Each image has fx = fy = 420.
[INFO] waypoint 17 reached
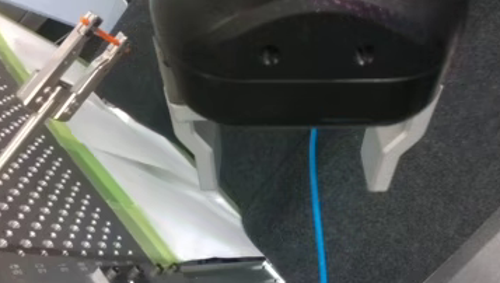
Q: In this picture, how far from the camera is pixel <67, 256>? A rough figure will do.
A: 0.34 metres
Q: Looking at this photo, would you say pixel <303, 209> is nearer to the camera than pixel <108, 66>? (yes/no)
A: No
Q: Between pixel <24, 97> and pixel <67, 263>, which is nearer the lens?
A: Pixel <24, 97>
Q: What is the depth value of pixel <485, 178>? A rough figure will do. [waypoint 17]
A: 0.64 metres
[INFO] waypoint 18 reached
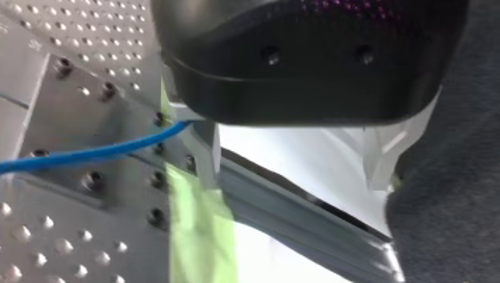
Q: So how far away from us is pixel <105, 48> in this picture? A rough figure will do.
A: 0.33 metres
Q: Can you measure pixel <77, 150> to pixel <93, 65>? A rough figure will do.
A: 0.09 metres
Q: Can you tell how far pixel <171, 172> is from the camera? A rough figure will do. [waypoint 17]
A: 0.75 metres
